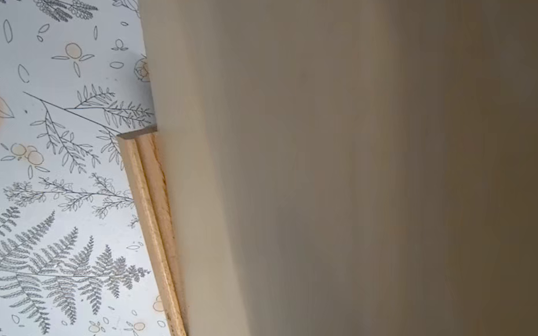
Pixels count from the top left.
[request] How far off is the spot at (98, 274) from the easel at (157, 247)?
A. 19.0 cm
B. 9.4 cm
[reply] B.
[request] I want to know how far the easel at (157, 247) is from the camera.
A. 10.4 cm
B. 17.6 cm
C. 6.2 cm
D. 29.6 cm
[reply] D.
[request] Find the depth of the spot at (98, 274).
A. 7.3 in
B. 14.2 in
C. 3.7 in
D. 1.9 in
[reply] B.
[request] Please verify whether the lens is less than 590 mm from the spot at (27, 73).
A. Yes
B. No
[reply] A.
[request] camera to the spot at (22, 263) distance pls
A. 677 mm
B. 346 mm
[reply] B.
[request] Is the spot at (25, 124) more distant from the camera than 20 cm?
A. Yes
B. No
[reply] A.
